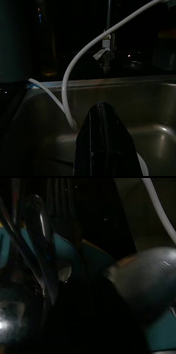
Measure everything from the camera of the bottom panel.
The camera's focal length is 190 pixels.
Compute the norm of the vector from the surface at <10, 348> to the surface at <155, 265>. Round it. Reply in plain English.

Straight-line distance, the surface at <10, 348> to the surface at <155, 265>: 8 cm.

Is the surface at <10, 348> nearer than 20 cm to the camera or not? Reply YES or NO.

YES.

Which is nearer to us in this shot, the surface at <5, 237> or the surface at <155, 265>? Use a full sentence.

In this photo, of the surface at <5, 237> and the surface at <155, 265>, the one closer to the camera is the surface at <155, 265>.

